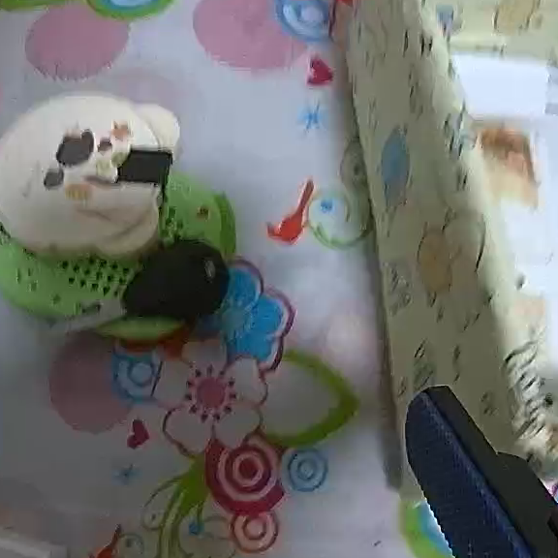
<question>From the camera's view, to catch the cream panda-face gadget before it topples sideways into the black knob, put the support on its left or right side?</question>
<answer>right</answer>
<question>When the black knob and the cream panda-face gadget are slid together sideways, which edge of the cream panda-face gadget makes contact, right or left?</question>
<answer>right</answer>
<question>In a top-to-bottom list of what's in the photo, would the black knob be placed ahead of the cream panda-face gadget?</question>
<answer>no</answer>
